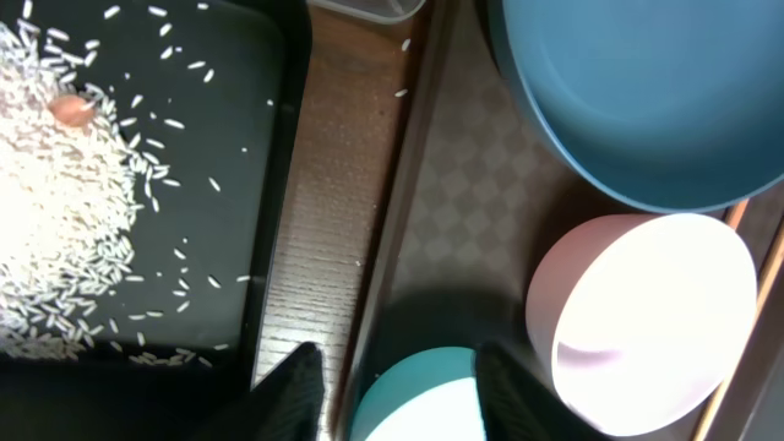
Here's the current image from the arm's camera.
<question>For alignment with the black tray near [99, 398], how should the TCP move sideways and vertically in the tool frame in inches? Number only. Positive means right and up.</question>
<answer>(-5.1, -2.9)</answer>
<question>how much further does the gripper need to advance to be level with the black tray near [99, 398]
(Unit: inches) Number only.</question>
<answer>2.0</answer>
